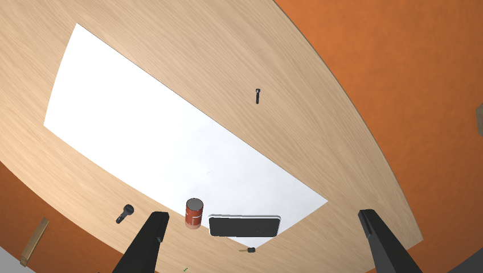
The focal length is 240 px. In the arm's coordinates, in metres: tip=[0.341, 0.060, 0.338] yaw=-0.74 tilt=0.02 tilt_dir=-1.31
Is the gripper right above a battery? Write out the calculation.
Battery: at (193, 213)
Where the gripper would land: (251, 71)
Error right in the image ≈ -0.105 m
Error up in the image ≈ -0.251 m
Image right, in the arm's axes = (cos(yaw), sin(yaw)) = (cos(-0.74), sin(-0.74)) = (0.738, -0.674)
Image up, in the arm's axes = (-sin(yaw), cos(yaw)) = (0.674, 0.738)
Move = error right × image right + error up × image up = -0.105 × (0.738, -0.674) + (-0.251) × (0.674, 0.738) = (-0.247, -0.114) m
Goal = tip + move = (0.341, 0.060) + (-0.247, -0.114) = (0.094, -0.054) m
Distance to move = √((-0.247)² + (-0.114)²) = 0.272 m
Lined up (within 0.02 m)? 0.272 ≥ 0.02, so no
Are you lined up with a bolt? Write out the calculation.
Bolt: at (257, 95)
Where the gripper would land: (251, 71)
Error right in the image ≈ 0.009 m
Error up in the image ≈ -0.035 m
Image right, in the arm's axes = (cos(yaw), sin(yaw)) = (cos(-0.74), sin(-0.74)) = (0.738, -0.674)
Image up, in the arm's axes = (-sin(yaw), cos(yaw)) = (0.674, 0.738)
Move = error right × image right + error up × image up = 0.009 × (0.738, -0.674) + (-0.035) × (0.674, 0.738) = (-0.017, -0.032) m
Goal = tip + move = (0.341, 0.060) + (-0.017, -0.032) = (0.324, 0.028) m
Distance to move = √((-0.017)² + (-0.032)²) = 0.036 m
Lined up (within 0.02 m)? 0.036 ≥ 0.02, so no
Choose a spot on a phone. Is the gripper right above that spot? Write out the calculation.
Phone: at (244, 226)
Where the gripper would land: (251, 71)
Error right in the image ≈ -0.012 m
Error up in the image ≈ -0.321 m
Image right, in the arm's axes = (cos(yaw), sin(yaw)) = (cos(-0.74), sin(-0.74)) = (0.738, -0.674)
Image up, in the arm's axes = (-sin(yaw), cos(yaw)) = (0.674, 0.738)
Move = error right × image right + error up × image up = -0.012 × (0.738, -0.674) + (-0.321) × (0.674, 0.738) = (-0.225, -0.229) m
Goal = tip + move = (0.341, 0.060) + (-0.225, -0.229) = (0.116, -0.169) m
Distance to move = √((-0.225)² + (-0.229)²) = 0.321 m
Lined up (within 0.02 m)? 0.321 ≥ 0.02, so no
